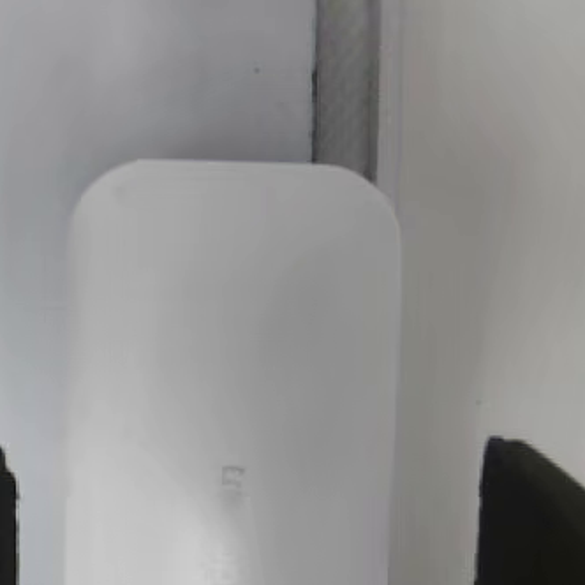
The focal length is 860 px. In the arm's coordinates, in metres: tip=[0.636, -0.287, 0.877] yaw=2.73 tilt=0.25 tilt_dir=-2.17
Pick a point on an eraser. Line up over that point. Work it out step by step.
Eraser: pixel (235, 393)
Spot straight below the gripper: (230, 416)
Gap right in the picture ~ 0.001 m
Gap up in the picture ~ 0.005 m
Picture right, in the arm's axes = (cos(yaw), sin(yaw)) = (cos(2.73), sin(2.73)) = (-0.916, 0.400)
Picture up, in the arm's axes = (-sin(yaw), cos(yaw)) = (-0.400, -0.916)
Move = gap right * picture right + gap up * picture up = 0.001 * (-0.916, 0.400) + 0.005 * (-0.400, -0.916) = (-0.003, -0.004) m
Target = tip + move = (0.636, -0.287) + (-0.003, -0.004) = (0.633, -0.291) m
Distance to move = sqrt((-0.003)**2 + (-0.004)**2) = 0.005 m
Lined up before moving (within 0.02 m)? 0.005 < 0.02, so yes
